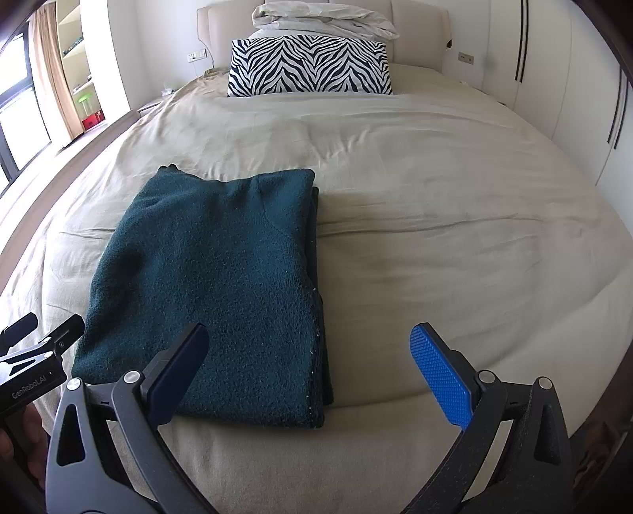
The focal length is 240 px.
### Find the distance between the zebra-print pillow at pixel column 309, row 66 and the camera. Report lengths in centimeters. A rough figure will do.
65cm from the camera.

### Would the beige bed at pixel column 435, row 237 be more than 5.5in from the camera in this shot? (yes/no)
yes

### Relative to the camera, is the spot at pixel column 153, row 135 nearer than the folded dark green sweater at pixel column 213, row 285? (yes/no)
no

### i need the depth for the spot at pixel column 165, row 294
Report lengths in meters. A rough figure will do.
0.17m, roughly.

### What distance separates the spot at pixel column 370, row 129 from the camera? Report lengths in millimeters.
The camera is 426mm from the spot at pixel column 370, row 129.

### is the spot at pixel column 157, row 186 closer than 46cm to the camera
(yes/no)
yes

